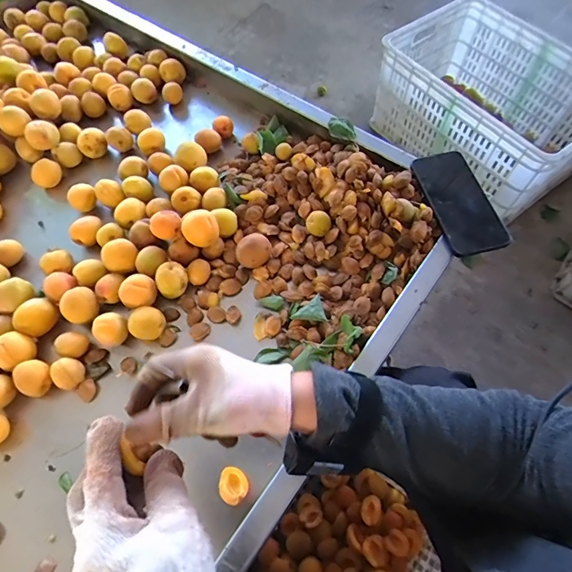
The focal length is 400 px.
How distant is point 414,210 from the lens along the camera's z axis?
0.520m

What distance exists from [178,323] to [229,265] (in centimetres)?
10.4

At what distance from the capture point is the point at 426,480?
335 mm

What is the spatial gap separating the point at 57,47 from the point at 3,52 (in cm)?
9.2

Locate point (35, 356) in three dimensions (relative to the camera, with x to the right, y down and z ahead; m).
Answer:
(-0.313, 0.086, 0.519)

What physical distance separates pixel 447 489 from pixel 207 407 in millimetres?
202

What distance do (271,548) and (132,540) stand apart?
577 mm

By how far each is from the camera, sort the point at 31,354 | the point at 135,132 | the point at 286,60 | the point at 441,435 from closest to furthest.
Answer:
1. the point at 441,435
2. the point at 31,354
3. the point at 135,132
4. the point at 286,60

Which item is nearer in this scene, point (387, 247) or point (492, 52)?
point (387, 247)

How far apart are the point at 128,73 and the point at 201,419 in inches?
26.72

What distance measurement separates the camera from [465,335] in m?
1.001

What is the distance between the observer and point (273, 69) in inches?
55.31

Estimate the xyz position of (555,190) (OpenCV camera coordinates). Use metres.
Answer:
(0.752, -0.269, 1.089)

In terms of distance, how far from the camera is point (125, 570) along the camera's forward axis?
0.869 feet

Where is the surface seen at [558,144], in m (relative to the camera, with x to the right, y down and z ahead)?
(0.800, -0.418, 1.135)

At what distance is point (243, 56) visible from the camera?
4.662 ft

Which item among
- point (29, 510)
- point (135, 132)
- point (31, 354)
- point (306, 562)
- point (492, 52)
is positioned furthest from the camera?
point (492, 52)

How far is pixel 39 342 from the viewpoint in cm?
54.4

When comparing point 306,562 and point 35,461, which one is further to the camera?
point 306,562

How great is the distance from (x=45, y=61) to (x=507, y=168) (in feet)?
3.386

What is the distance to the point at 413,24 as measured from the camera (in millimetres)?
1013

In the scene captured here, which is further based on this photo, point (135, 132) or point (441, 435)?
point (135, 132)

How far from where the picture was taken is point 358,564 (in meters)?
0.723
